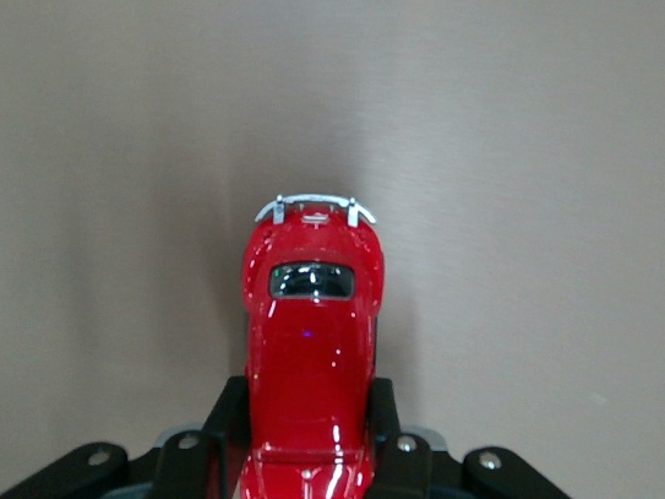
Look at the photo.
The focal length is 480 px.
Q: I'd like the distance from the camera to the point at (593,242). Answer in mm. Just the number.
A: 182
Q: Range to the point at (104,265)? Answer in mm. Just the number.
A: 173
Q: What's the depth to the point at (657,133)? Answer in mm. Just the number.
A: 178
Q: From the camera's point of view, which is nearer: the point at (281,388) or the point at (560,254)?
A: point at (281,388)
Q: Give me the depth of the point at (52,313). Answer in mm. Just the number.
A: 175
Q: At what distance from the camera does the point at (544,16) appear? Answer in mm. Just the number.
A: 171
